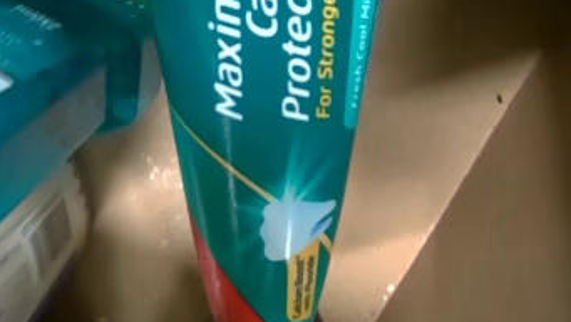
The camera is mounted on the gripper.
Operator: Which one is closer to the lens, the point at (369, 272) or the point at (566, 42), in this image?
Robot: the point at (566, 42)
Operator: Which one is closer to the lens, the point at (432, 240) or the point at (308, 319), in this image?
Robot: the point at (308, 319)
Operator: Which one is closer to the lens, the point at (188, 316) or the point at (414, 47), in this image?
Robot: the point at (414, 47)
Operator: What's the range from the camera to the point at (367, 312)?
Robot: approximately 18.4 cm
